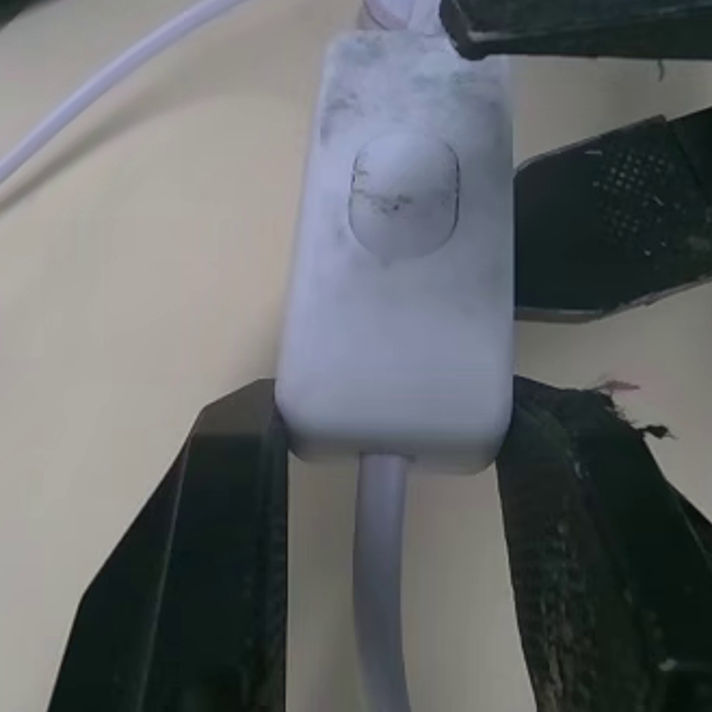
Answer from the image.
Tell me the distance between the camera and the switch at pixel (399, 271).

9.3 centimetres.

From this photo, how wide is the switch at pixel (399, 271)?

2.4 centimetres.

